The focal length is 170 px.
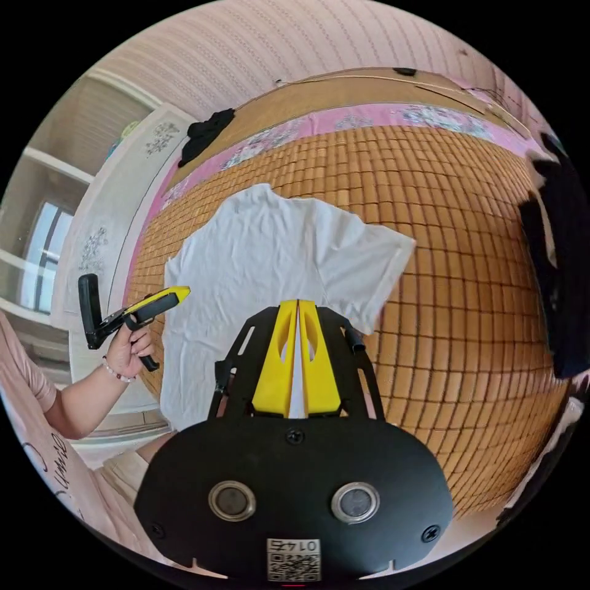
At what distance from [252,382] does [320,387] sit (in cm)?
2.8

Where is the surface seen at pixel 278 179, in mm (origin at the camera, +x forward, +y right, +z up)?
(307, -38, 256)

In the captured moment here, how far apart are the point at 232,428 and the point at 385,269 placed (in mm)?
211

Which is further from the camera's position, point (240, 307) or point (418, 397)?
point (240, 307)

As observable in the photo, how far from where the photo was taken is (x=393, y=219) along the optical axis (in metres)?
0.203

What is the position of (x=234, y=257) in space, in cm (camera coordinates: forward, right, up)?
(30.9, -11.9, 8.4)

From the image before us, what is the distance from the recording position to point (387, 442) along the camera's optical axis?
0.040 m

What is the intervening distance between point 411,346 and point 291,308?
0.158m

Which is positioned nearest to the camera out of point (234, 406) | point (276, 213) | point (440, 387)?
point (234, 406)

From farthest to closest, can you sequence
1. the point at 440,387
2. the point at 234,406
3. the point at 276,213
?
1. the point at 276,213
2. the point at 440,387
3. the point at 234,406

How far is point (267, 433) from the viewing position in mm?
44

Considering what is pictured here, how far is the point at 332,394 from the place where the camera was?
61 millimetres

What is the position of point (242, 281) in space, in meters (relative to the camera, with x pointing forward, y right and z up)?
(0.290, -0.095, 0.035)

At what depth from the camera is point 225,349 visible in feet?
0.922

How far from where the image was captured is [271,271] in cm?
26.7

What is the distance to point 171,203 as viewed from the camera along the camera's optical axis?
0.577 meters

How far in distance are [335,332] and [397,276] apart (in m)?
0.147

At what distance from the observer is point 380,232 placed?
0.652 ft

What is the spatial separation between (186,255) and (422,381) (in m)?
0.525

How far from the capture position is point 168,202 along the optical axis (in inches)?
23.53

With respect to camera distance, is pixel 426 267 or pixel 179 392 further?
pixel 179 392

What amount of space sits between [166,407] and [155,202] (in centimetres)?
106.6

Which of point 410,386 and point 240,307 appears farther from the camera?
point 240,307
